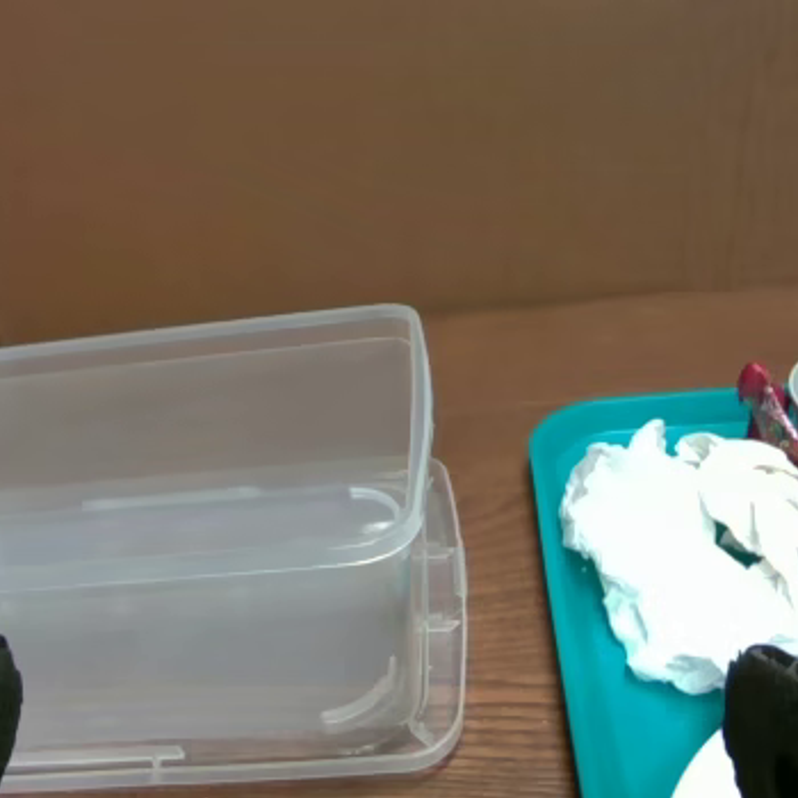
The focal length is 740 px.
From the camera's perspective, does the white tissue at 696,607 sit right or left of the hand?
right
right or left: the teal tray at 639,726 position relative to gripper in the photo?
right
